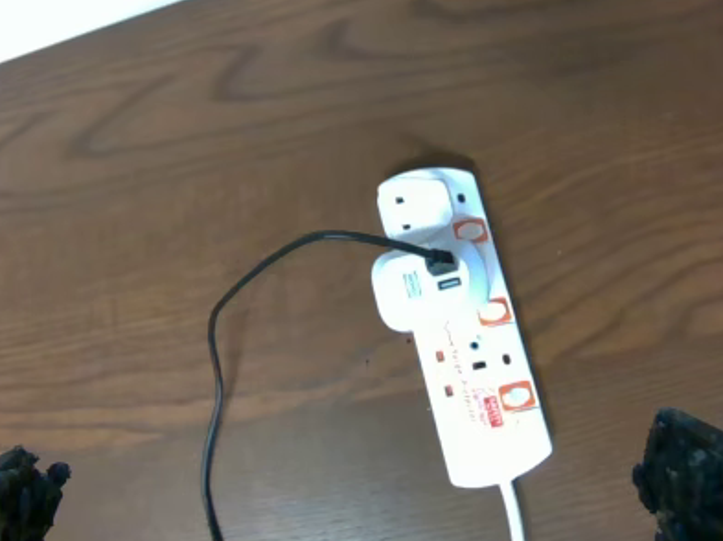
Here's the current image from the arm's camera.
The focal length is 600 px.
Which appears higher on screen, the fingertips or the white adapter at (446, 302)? the white adapter at (446, 302)
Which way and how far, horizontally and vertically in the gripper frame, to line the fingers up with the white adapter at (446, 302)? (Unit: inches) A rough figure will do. 3 inches to the right; 4 inches down
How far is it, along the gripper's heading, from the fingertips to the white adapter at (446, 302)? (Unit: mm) 246 millimeters
